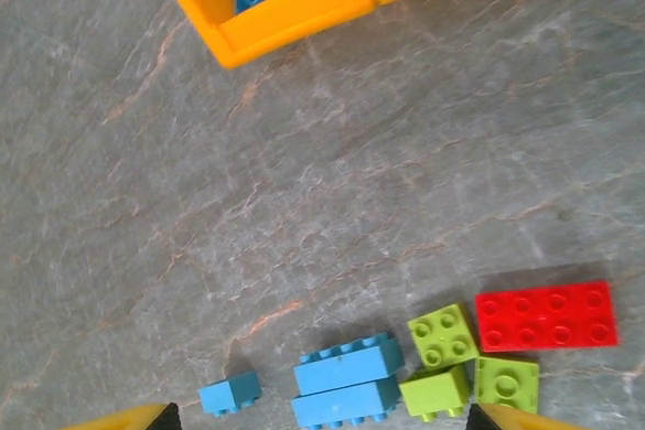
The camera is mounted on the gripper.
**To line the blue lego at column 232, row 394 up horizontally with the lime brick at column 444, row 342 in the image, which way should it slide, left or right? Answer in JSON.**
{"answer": "right"}

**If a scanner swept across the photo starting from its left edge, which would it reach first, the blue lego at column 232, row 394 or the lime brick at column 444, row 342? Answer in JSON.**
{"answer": "the blue lego"}

